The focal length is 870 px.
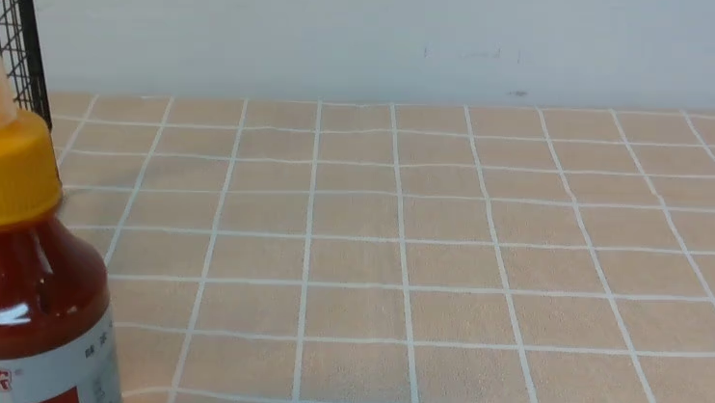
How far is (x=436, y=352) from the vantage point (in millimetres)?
390

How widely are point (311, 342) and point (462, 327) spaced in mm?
71

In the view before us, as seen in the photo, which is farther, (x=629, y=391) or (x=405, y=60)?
(x=405, y=60)

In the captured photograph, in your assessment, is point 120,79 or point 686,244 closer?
point 686,244

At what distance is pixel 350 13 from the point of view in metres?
0.585

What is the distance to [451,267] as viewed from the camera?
1.457ft

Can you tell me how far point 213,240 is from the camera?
1.492 feet

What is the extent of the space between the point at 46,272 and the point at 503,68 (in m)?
0.423

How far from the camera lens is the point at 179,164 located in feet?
1.707

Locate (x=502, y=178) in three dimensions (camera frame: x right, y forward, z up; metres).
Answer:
(0.086, 0.523, 0.013)

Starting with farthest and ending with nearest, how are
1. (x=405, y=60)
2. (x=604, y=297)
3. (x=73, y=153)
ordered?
1. (x=405, y=60)
2. (x=73, y=153)
3. (x=604, y=297)

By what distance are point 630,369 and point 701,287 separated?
0.263ft

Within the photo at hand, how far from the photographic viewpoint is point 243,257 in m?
0.444

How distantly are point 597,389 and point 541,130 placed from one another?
240 millimetres

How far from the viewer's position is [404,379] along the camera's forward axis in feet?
1.228

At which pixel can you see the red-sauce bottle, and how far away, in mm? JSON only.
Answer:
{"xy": [23, 341], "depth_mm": 241}

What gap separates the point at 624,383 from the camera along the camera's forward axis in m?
0.379

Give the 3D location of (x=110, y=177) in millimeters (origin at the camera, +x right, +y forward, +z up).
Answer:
(-143, 504, 14)
